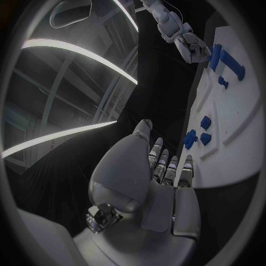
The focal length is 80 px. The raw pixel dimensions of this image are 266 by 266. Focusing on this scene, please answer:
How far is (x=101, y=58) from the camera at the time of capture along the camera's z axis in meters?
1.271

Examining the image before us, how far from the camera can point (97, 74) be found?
2.037 meters

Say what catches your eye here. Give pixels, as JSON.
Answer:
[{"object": "board", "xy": [232, 144]}]

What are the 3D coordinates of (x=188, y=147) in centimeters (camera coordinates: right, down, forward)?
(15.5, 3.2, 18.3)

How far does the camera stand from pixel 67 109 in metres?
1.765

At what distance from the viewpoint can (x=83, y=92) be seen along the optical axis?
1916mm

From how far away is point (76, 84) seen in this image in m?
1.652

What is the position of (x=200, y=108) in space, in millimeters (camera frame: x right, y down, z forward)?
(207, -63, 177)

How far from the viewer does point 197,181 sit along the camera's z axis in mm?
90

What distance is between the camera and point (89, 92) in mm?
2074

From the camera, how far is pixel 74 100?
181.0cm
